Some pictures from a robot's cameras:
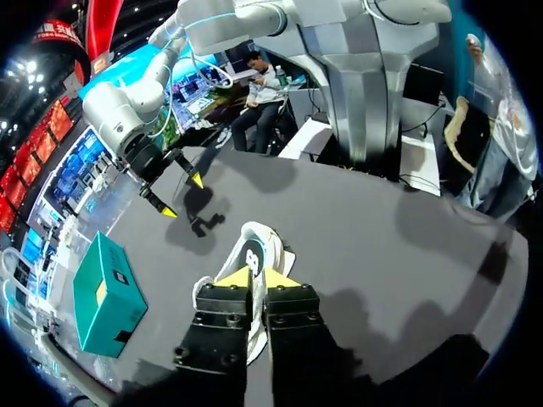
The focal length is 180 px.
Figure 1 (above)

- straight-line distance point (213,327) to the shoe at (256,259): 22.6 centimeters
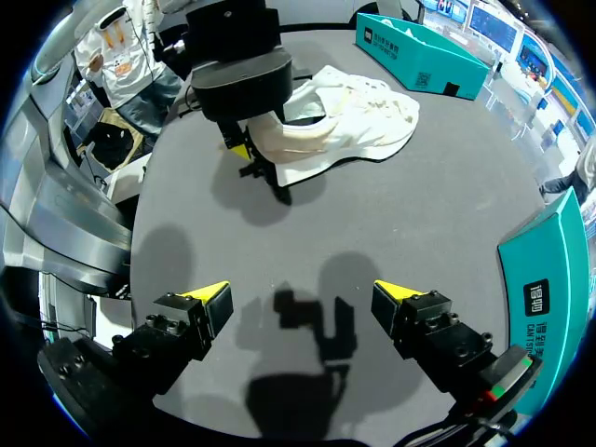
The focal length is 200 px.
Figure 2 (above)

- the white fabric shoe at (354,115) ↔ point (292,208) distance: 14.0 centimeters
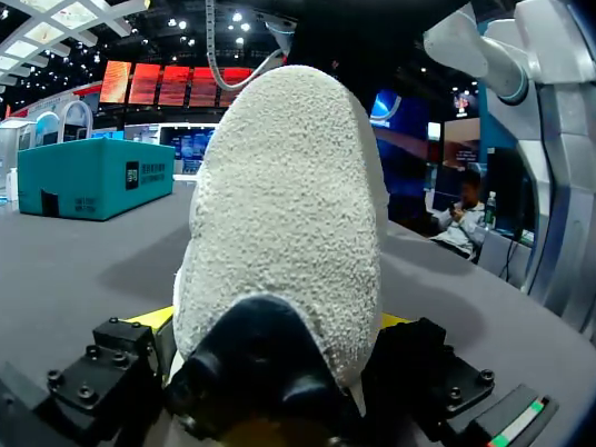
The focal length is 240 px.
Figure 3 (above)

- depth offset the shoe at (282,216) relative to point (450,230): -153.8 centimeters
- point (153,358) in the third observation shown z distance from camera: 5.7 centimeters
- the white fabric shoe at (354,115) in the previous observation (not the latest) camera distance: 21.0 centimeters
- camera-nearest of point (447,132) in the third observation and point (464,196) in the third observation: Point (464,196) in the third observation
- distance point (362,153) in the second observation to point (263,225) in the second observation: 17.0 centimeters
